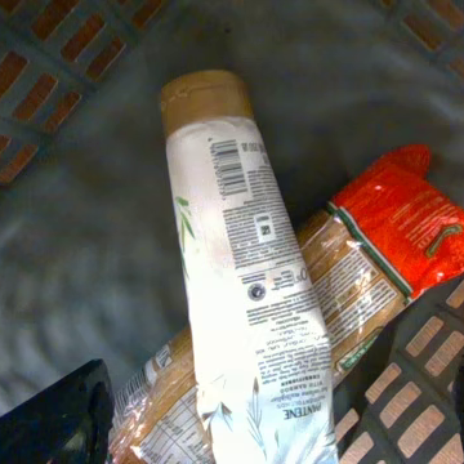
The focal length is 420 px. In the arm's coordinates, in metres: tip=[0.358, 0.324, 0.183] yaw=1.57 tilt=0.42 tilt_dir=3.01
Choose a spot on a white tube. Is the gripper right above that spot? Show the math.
White tube: at (240, 259)
Going straight down, the gripper lands at: (271, 295)
Error right in the picture: about -0.015 m
Error up in the picture: about 0.017 m
Picture right, in the arm's axes = (cos(yaw), sin(yaw)) = (cos(1.57), sin(1.57)) = (0.001, 1.000)
Picture up, in the arm's axes = (-sin(yaw), cos(yaw)) = (-1.000, 0.001)
Move = error right * picture right + error up * picture up = -0.015 * (0.001, 1.000) + 0.017 * (-1.000, 0.001) = (-0.017, -0.015) m
Target = tip + move = (0.358, 0.324) + (-0.017, -0.015) = (0.341, 0.309) m
Distance to move = sqrt((-0.017)^2 + (-0.015)^2) = 0.023 m
Lined up (within 0.02 m)? 0.023 >= 0.02, so no
